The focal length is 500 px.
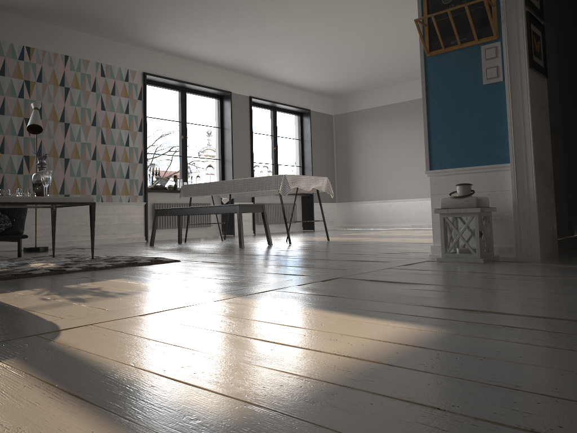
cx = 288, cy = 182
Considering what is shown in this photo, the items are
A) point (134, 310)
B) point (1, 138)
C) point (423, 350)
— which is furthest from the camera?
point (1, 138)

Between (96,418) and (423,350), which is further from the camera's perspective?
(423,350)

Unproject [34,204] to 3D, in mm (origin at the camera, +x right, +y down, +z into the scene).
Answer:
(-1827, 158, 3581)

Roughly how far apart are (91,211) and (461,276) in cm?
283

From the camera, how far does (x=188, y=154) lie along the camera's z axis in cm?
4678

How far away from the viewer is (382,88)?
10680mm

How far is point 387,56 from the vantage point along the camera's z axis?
28.0 feet

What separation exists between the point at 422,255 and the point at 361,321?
2312 millimetres

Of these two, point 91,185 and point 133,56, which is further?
point 133,56

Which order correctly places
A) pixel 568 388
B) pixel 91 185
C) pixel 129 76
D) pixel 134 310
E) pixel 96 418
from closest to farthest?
pixel 96 418, pixel 568 388, pixel 134 310, pixel 91 185, pixel 129 76

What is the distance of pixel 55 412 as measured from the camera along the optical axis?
801 mm

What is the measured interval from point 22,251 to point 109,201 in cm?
160

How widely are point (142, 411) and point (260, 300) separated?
1037mm

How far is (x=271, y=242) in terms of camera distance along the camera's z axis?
5.44 m

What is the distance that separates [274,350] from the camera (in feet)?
3.73

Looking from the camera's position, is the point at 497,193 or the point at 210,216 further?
the point at 210,216

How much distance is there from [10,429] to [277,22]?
6689mm

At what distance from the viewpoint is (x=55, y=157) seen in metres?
6.66

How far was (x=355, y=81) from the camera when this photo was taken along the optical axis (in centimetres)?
1007

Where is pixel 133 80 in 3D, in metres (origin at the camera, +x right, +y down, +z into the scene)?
(-2.38, -1.55, 7.64)

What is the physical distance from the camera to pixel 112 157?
7294 millimetres

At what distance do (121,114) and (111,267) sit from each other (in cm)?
465

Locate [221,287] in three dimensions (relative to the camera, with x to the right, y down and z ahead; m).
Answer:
(-0.30, 0.47, 2.20)
